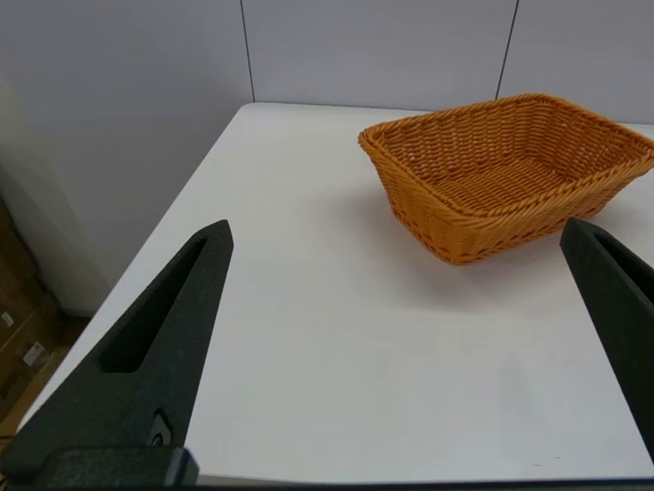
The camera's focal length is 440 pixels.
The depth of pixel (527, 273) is 15.8 inches.
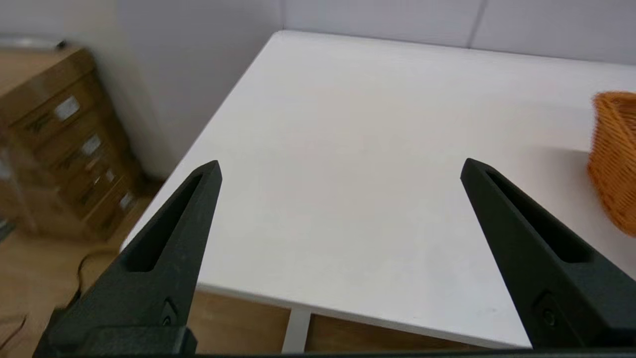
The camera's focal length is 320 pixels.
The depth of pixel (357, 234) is 13.1 inches.
